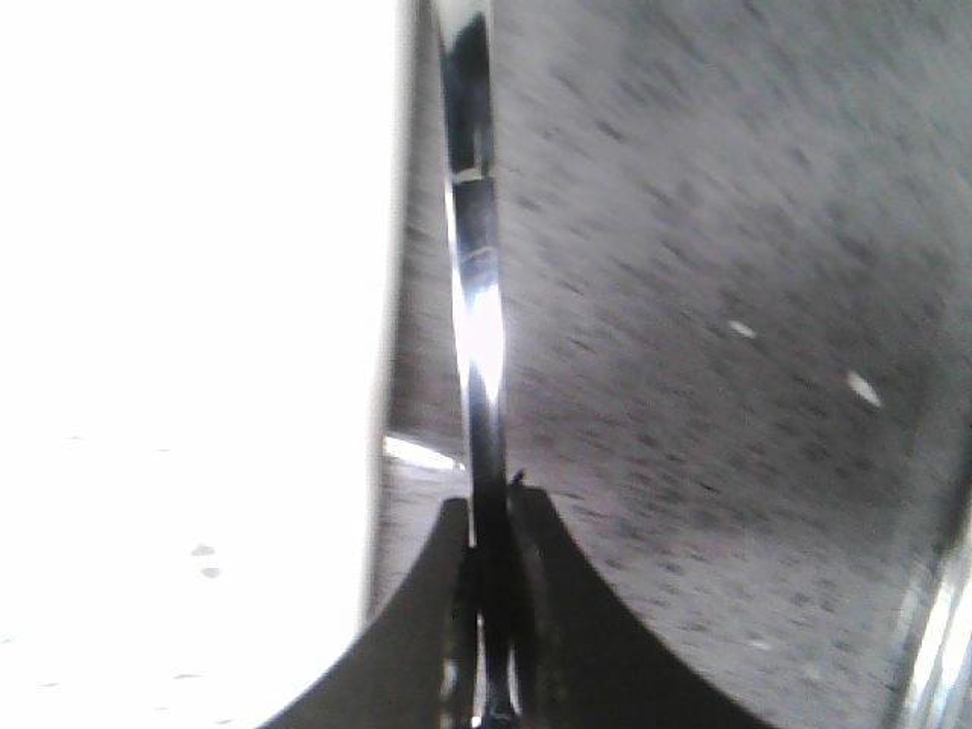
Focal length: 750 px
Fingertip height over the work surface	0.07 m
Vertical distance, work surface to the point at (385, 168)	0.00 m
